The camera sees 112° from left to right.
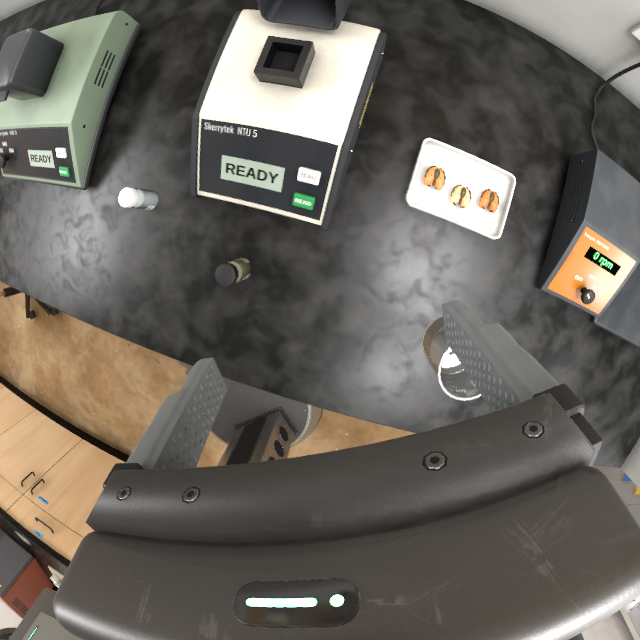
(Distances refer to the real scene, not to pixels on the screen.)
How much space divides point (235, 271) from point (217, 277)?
0.072 feet

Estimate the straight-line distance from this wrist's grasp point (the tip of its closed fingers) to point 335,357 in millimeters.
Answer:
281

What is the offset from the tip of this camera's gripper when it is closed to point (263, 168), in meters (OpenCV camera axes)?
(-0.065, -0.178, 0.174)

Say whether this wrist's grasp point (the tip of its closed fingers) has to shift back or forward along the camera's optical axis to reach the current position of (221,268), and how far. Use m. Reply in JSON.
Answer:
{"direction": "forward", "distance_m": 0.193}

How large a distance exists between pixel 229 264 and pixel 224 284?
0.90 inches

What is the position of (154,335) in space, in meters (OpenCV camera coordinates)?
(-0.247, 0.023, 0.445)

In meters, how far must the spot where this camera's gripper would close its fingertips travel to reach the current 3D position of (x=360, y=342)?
0.28

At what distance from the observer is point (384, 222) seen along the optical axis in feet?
1.24

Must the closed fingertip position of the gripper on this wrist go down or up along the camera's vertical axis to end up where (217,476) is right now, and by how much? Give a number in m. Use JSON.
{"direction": "down", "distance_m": 0.020}

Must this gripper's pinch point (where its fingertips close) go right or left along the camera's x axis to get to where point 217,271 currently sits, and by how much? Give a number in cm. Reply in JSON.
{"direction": "left", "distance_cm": 11.7}

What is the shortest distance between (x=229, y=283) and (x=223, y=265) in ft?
0.07

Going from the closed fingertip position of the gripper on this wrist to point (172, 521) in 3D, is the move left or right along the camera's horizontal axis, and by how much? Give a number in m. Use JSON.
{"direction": "left", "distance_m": 0.034}

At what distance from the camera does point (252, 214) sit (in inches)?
15.29

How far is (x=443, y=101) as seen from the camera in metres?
0.33

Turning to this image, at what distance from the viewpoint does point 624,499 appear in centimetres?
95.1

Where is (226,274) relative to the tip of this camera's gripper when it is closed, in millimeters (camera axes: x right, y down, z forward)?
(-106, -64, 195)

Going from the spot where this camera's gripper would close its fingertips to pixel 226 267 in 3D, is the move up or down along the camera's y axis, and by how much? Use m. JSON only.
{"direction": "up", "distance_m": 0.071}

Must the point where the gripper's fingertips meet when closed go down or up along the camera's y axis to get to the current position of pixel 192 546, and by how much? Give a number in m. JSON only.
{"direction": "down", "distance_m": 0.028}

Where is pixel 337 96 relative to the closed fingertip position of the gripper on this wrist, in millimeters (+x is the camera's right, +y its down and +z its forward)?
(14, -239, 124)

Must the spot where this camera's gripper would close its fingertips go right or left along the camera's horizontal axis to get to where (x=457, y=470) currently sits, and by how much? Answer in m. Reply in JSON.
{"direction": "right", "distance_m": 0.020}
